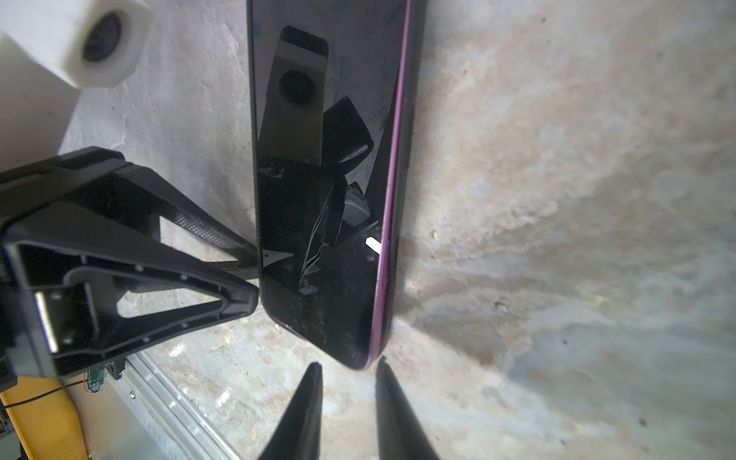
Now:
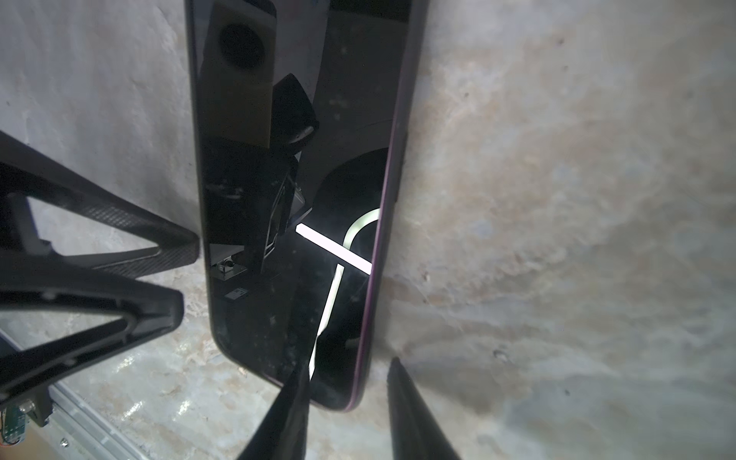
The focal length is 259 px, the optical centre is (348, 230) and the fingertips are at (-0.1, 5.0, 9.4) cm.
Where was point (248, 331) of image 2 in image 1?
[286, 293]
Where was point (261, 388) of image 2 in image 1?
[292, 343]
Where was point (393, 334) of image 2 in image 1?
[405, 289]
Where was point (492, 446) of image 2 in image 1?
[496, 398]
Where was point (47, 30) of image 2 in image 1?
[145, 49]
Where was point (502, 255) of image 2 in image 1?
[500, 211]
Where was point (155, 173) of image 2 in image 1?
[217, 155]
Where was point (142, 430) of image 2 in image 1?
[194, 384]
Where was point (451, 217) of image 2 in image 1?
[454, 178]
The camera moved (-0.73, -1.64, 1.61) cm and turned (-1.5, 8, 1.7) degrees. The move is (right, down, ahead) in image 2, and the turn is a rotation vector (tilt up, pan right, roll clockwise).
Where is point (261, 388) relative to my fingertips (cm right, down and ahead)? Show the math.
In image 1: (292, 343)
Lens distortion: small
With the camera's turn undone = (292, 343) rotated by (1.5, -8, -1.7) degrees = (257, 342)
Disparity in y = 342 - 388 = -46 px
Pixels from centre = 342 - 230 = 112 px
Depth = (focal length * move down - pixels from centre * move ahead) / disparity = (259 * (-1.64) - 112 * 1.61) / (-46) = (-424.76 - 180.32) / (-46) = -605.08 / (-46) = 13.2 cm
Right of the camera ~ -4.4 cm
Down from the camera ~ 7.5 cm
From the fingertips = (right, down, depth) - fingertips = (-4.4, 7.5, 13.2) - (-0.1, 5.0, 9.4) = (-4.3, 2.5, 3.8) cm
Between the fingers? no
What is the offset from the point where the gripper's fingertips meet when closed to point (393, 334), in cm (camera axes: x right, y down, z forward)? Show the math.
In image 1: (405, 289)
Lens distortion: small
With the camera's turn undone = (405, 289) rotated by (1.5, -8, -1.7) degrees = (369, 280)
Disparity in y = 280 - 334 = -54 px
Pixels from centre = 280 - 230 = 50 px
Depth = (focal length * move down - pixels from centre * move ahead) / disparity = (259 * (-1.64) - 50 * 1.61) / (-54) = (-424.76 - 80.5) / (-54) = -505.26 / (-54) = 9.4 cm
Right of the camera ~ 1.6 cm
Down from the camera ~ 3.5 cm
From the fingertips = (right, down, depth) - fingertips = (1.6, 3.5, 9.4) - (-0.1, 5.0, 9.4) = (1.7, -1.5, 0.0) cm
Between the fingers? maybe
